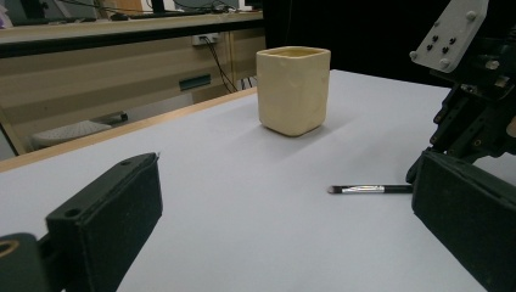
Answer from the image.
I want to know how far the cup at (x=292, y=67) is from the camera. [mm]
318
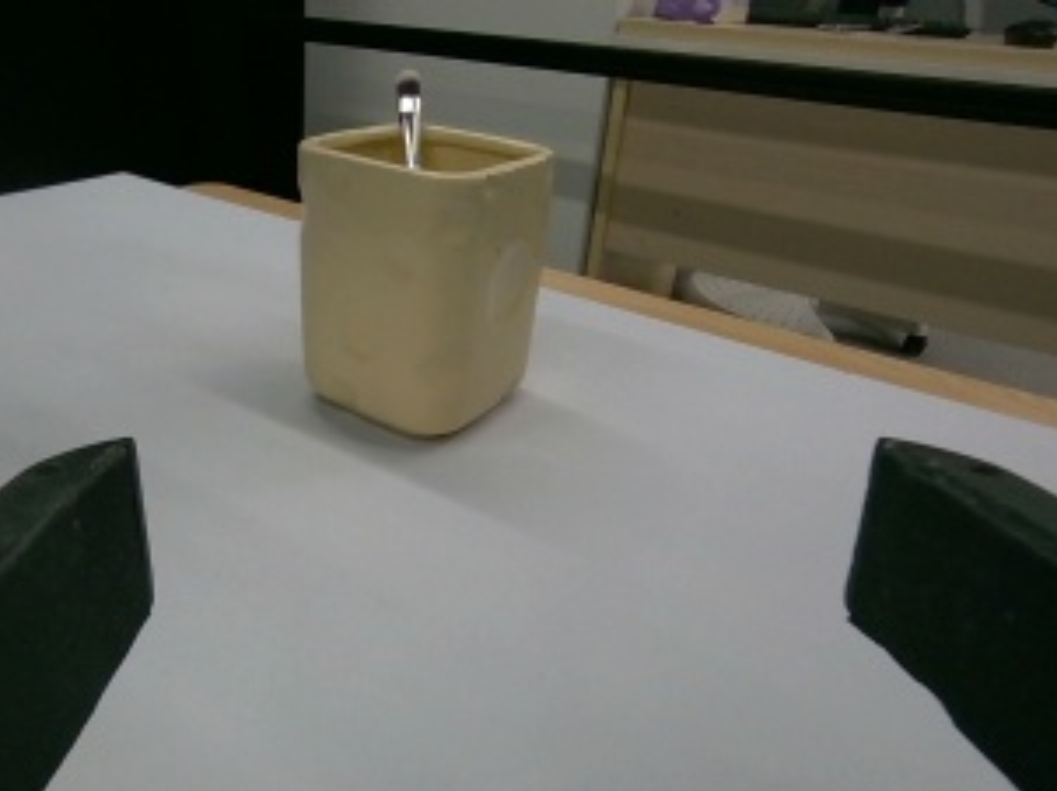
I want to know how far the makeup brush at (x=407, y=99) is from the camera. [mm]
320
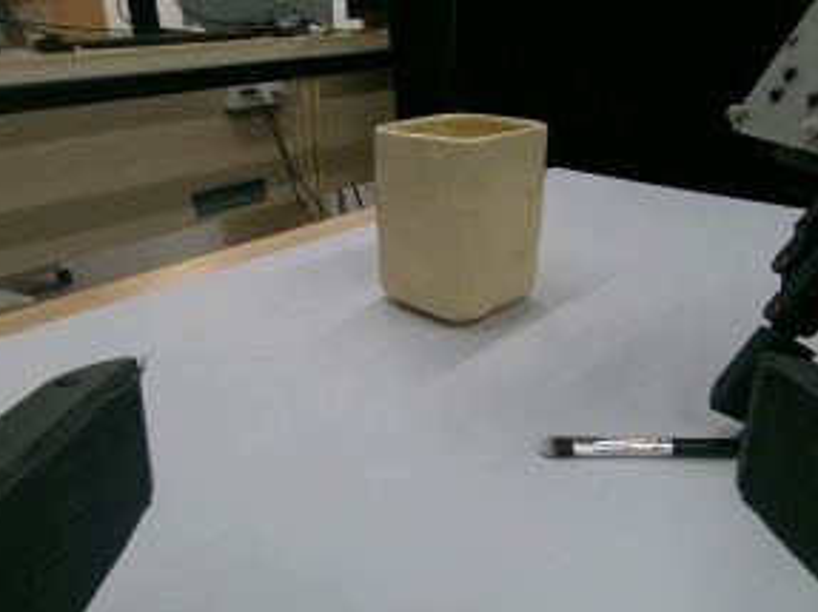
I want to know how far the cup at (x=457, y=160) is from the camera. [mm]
321
